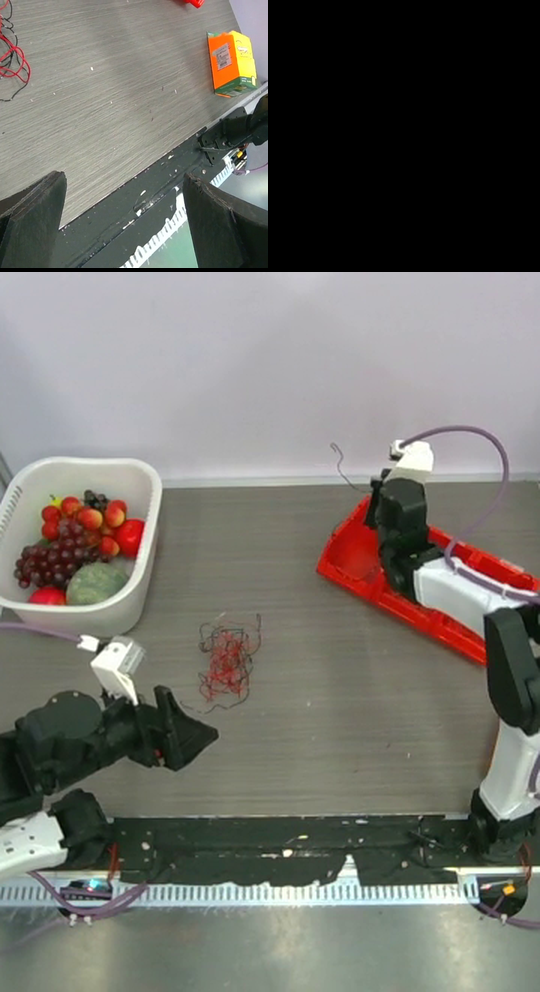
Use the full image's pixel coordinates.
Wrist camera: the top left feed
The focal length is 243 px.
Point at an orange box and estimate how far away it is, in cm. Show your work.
Pixel: (231, 63)
Edges: (228, 32), (236, 95)
Size in pixels = sqrt((236 - 228)^2 + (95 - 32)^2) = 64 px
Actual size ≈ 14.0 cm
Distance from the camera = focal length * actual size / size in pixels = 243 * 14.0 / 64 = 53.2 cm
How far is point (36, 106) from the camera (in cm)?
33.4
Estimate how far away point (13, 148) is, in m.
0.310
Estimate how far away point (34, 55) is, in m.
0.342
